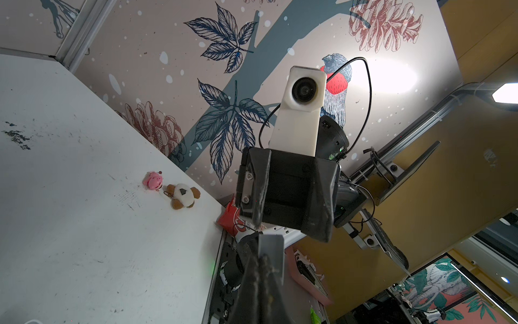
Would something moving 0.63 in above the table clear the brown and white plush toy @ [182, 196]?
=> no
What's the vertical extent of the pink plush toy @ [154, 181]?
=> approximately 1.4 in
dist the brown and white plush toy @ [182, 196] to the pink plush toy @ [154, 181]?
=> approximately 3.4 in
